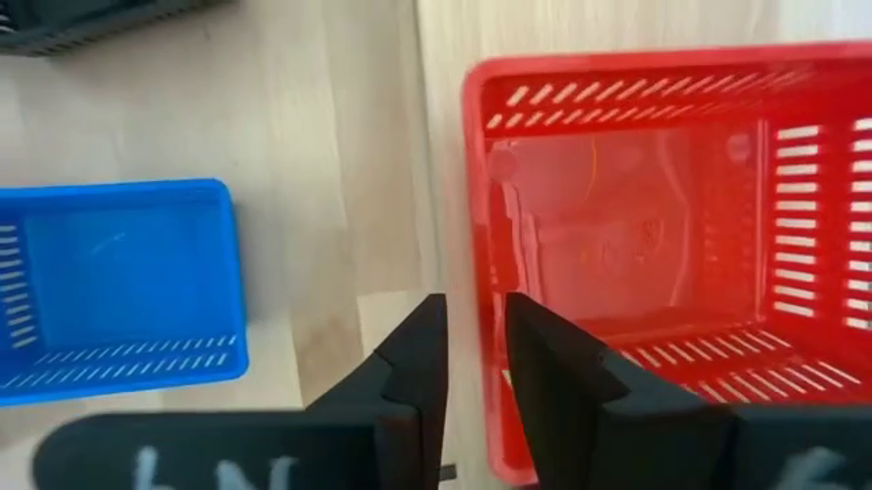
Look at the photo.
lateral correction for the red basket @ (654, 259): Right.
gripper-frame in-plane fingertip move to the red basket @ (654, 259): 11.3 cm to the right, 3.8 cm down.
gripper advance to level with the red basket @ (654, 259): 13.5 cm.
